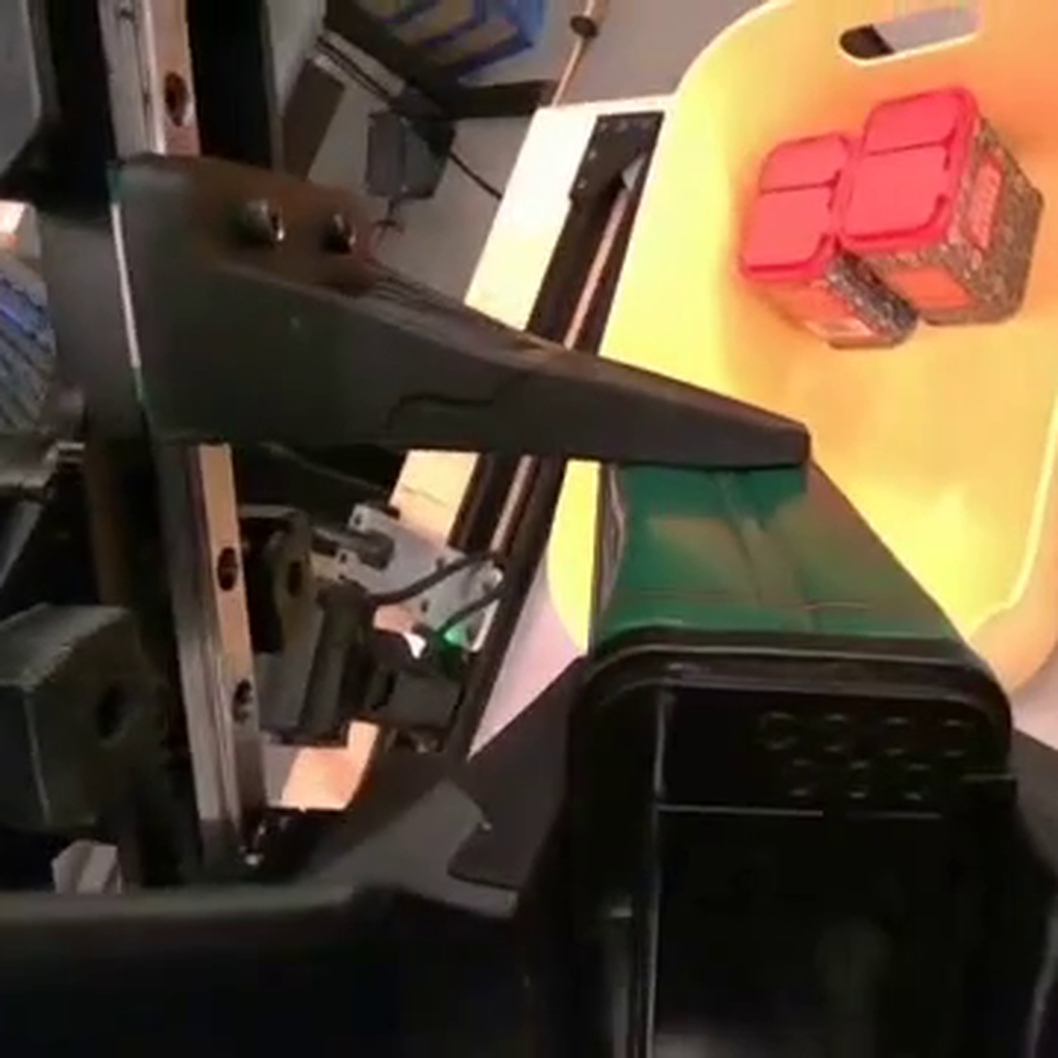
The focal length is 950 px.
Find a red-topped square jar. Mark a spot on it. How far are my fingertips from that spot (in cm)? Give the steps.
Where the fingertips would meet: at (743, 691), depth ≈ 10.9 cm
Red-topped square jar: at (815, 280), depth ≈ 39.7 cm
Ahead = object depth − fingertip depth = 39.7 − 10.9 = 28.8 cm
Right of the fingertips ≈ 5.8 cm
Down from the fingertips ≈ -12.2 cm
Total distance = √(ahead² + right² + down²) = √(28.8² + 5.8² + (-12.2)²) = 31.8 cm
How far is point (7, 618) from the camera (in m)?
0.11
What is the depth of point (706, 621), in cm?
7.6
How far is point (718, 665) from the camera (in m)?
0.07
